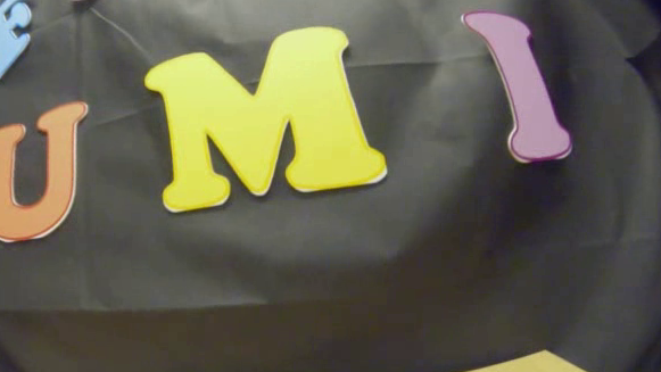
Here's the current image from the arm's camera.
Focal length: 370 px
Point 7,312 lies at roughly 0.459 metres from the camera.
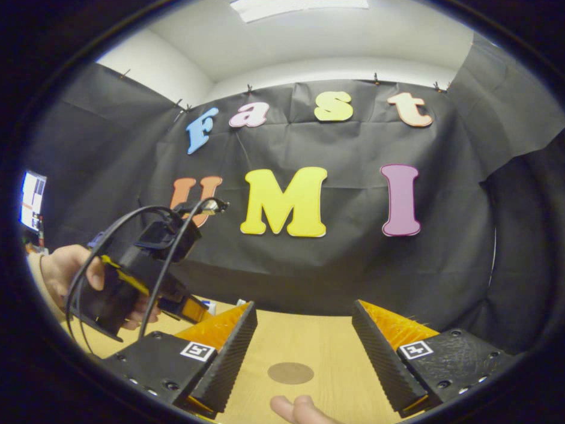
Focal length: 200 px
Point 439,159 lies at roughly 0.574 metres from the camera.
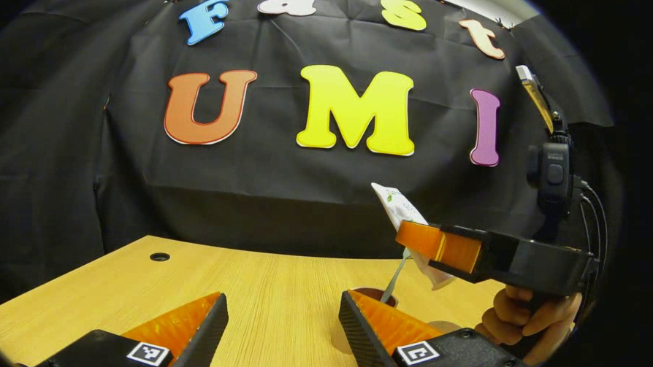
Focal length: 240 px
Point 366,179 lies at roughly 0.618 metres from the camera.
